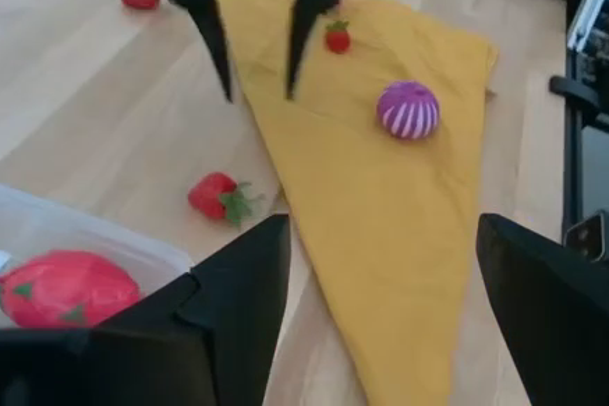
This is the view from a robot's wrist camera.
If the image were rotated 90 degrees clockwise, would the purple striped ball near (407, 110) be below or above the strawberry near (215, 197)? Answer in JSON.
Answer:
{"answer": "below"}
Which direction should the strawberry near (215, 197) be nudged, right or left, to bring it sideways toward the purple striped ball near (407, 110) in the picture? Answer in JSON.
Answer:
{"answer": "right"}
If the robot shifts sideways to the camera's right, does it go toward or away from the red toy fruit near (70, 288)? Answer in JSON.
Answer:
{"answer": "away from"}
